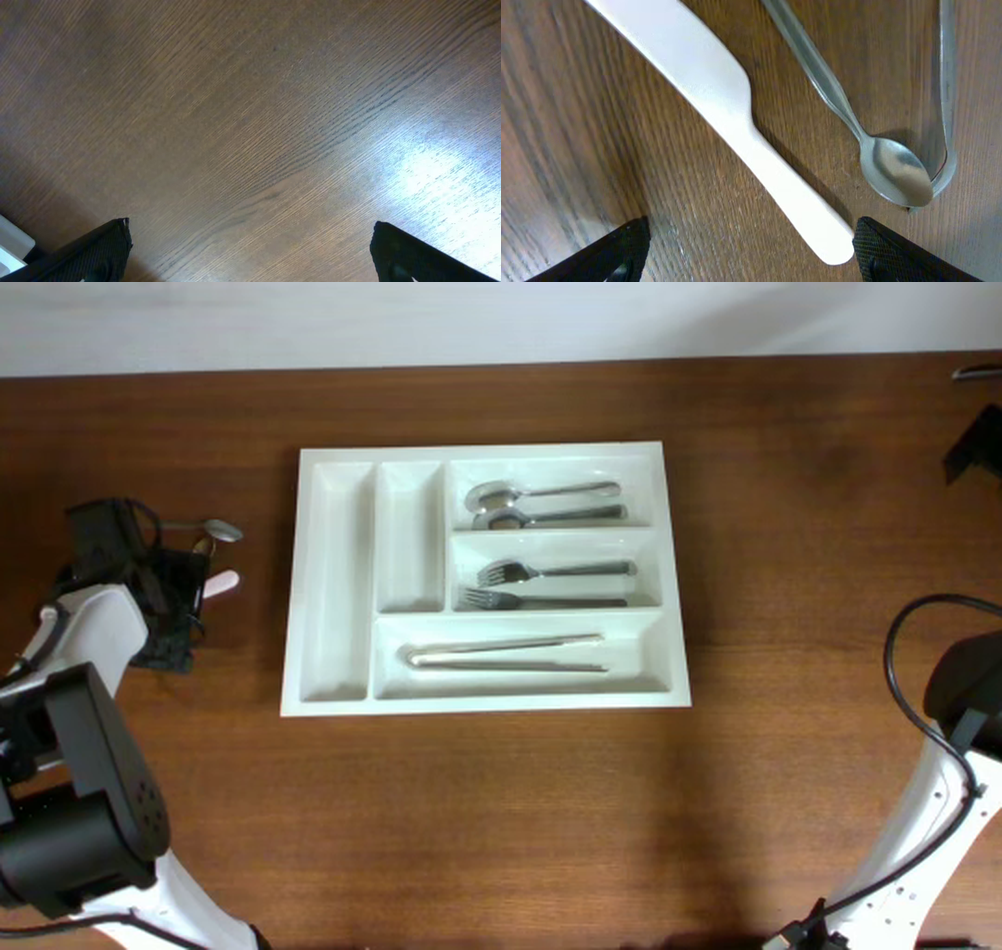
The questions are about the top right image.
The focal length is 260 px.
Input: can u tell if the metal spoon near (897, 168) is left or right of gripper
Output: right
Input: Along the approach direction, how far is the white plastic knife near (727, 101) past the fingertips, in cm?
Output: 2.3
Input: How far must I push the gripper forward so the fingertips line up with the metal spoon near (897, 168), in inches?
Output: 1.6
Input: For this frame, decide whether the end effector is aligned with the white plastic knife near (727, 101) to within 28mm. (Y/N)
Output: N
